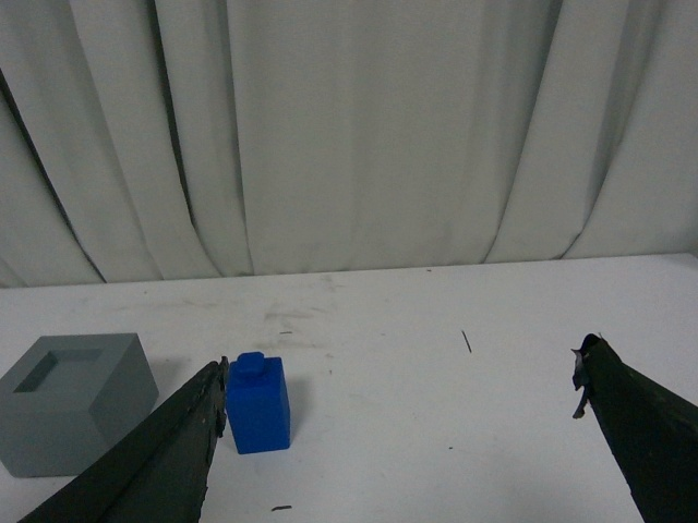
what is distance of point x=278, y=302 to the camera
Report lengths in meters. Around 0.573m
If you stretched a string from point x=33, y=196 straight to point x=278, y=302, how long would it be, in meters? Around 0.322m
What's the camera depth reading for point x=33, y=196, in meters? Around 0.519m
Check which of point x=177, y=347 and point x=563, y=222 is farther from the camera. Point x=563, y=222
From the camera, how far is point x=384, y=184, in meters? Around 0.539m
